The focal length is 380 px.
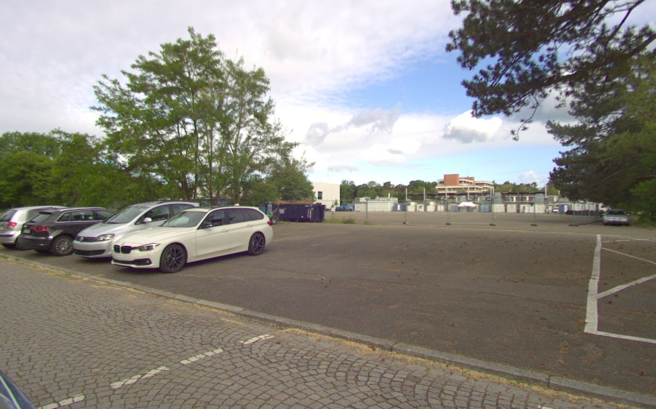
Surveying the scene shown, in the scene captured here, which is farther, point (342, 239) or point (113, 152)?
point (113, 152)

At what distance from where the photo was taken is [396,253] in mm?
11116

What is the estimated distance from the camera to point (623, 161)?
121ft

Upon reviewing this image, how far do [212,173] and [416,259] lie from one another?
1546cm

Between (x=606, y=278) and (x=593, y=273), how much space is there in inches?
18.8

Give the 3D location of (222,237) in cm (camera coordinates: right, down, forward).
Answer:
(-272, 82, 974)

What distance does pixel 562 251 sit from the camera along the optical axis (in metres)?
11.0

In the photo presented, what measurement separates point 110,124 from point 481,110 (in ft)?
53.0

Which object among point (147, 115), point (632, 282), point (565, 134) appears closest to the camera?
point (632, 282)

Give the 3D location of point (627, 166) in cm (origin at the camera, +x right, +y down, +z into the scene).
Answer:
(2842, -352, 3779)

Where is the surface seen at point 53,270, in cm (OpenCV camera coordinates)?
(-696, 164, 938)

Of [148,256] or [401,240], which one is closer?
[148,256]

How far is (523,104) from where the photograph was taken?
32.6 feet

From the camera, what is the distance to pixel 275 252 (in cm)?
1163

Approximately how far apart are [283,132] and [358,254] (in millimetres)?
16030

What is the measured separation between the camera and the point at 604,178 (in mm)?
39798

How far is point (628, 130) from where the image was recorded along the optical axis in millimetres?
39537

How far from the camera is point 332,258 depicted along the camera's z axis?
10379 mm

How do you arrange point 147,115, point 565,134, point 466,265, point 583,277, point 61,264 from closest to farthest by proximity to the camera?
point 583,277 → point 466,265 → point 61,264 → point 147,115 → point 565,134

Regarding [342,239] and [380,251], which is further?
[342,239]

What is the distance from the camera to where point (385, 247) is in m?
12.3

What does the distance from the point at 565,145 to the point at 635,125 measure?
8231mm

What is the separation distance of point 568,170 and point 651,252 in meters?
31.8
